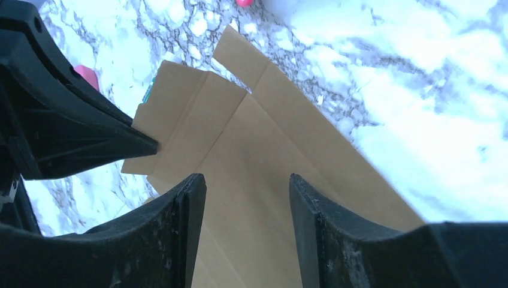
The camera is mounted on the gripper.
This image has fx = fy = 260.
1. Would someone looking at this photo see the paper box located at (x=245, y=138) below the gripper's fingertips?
No.
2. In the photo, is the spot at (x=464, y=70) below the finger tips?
No.
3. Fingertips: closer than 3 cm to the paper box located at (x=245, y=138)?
No.
